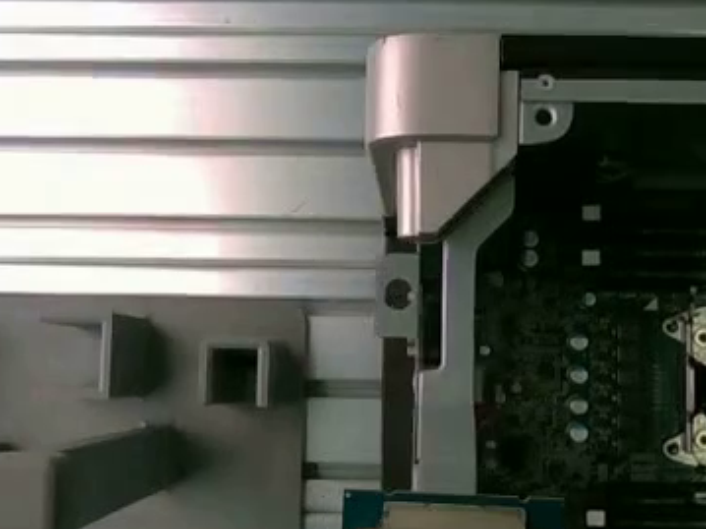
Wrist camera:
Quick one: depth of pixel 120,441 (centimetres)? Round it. 32 cm
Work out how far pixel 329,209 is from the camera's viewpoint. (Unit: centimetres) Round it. 39 cm
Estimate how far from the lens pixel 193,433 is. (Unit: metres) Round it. 0.38 m
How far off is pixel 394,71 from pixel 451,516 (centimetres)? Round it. 12 cm
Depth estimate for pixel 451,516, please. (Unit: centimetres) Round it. 15 cm
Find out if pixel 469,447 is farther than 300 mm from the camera no
